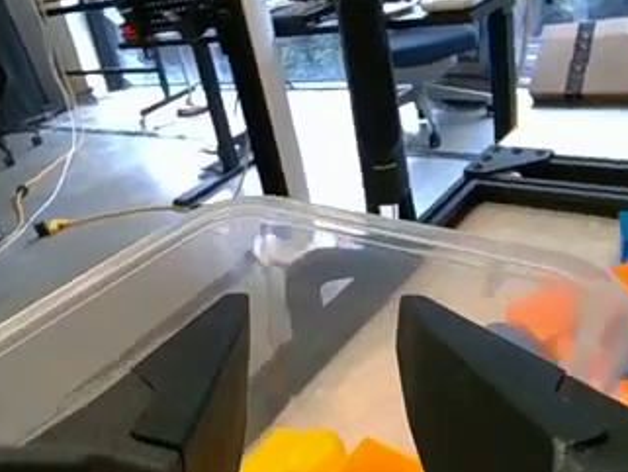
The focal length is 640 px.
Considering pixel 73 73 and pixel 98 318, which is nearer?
pixel 98 318

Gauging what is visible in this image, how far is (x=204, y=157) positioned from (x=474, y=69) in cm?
141.3

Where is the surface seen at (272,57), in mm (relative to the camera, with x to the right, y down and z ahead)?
(-137, -579, 2041)

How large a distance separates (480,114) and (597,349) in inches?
122.95

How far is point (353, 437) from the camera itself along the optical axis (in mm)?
354

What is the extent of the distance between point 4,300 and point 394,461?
7.917ft

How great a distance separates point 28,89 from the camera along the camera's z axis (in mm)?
4144

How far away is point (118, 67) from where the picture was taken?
4467 millimetres

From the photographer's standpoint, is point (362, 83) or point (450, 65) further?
point (450, 65)

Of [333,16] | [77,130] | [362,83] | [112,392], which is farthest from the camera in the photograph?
[77,130]

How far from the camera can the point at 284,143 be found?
6.972ft

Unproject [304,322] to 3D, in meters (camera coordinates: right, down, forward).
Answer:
(-0.005, 0.041, 0.306)

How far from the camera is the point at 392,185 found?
1.937m

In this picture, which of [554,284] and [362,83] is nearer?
[554,284]

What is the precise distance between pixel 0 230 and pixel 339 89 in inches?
79.90

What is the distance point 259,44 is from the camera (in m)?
1.989

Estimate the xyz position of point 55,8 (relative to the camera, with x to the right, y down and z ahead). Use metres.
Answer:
(-1.833, -1.611, 4.280)

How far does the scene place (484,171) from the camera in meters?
0.580

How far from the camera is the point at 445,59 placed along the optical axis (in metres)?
2.979

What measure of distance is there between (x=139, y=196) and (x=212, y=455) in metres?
3.064

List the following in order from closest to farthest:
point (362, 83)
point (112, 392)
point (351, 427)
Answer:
point (112, 392), point (351, 427), point (362, 83)

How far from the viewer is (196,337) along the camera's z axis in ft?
0.284

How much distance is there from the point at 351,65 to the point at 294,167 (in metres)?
0.488
